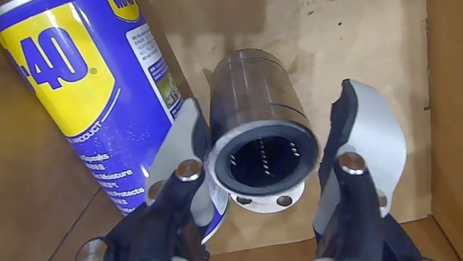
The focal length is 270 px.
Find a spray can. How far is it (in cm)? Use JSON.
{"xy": [70, 26], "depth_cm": 10.9}
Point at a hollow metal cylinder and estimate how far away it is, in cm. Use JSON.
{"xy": [273, 117], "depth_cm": 10.9}
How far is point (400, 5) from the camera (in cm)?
15.9
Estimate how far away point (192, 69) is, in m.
0.180
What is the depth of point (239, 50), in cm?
16.2
